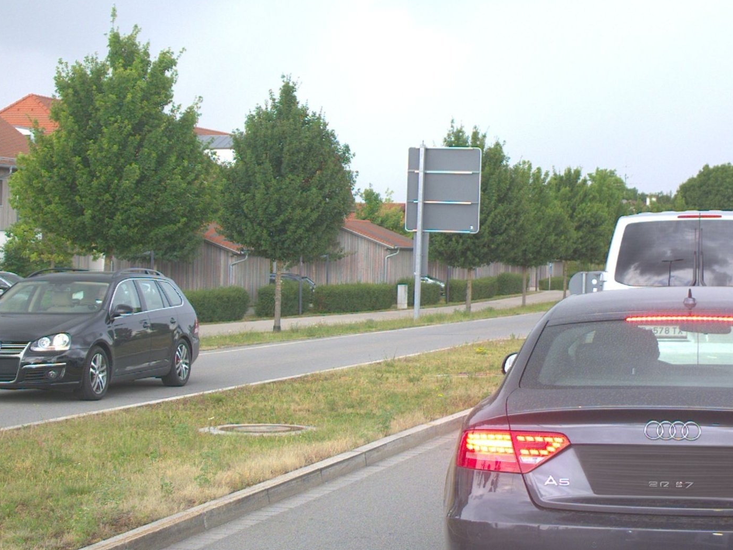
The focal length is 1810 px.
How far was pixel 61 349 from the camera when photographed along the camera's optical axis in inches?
765

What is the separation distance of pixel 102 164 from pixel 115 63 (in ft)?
7.37

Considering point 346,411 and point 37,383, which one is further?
point 37,383

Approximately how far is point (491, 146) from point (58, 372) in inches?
2140

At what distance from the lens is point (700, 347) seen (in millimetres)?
6526

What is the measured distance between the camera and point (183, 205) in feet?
125

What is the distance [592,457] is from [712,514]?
0.45 meters

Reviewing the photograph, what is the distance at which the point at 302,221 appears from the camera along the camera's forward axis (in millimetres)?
49907

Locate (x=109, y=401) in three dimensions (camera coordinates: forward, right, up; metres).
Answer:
(19.66, -2.80, -1.38)

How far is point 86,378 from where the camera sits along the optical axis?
19430 mm

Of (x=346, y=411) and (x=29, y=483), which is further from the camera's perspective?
(x=346, y=411)

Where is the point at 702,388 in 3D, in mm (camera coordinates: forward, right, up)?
(6176, 1143, -383)

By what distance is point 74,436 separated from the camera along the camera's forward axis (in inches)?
585

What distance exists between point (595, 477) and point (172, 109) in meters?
33.2

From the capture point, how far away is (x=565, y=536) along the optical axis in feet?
20.3

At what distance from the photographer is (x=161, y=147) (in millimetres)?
37959

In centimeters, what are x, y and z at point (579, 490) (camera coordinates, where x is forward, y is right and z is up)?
(618, 73, -73)

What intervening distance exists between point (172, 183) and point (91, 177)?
5.62ft

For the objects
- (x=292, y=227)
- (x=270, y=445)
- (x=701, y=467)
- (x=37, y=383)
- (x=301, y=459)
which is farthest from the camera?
(x=292, y=227)

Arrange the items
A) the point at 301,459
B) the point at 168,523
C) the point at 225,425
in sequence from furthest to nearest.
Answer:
the point at 225,425 → the point at 301,459 → the point at 168,523

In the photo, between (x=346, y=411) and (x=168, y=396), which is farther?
(x=168, y=396)

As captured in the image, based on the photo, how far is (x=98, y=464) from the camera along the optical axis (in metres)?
12.8

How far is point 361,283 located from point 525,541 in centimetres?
7062
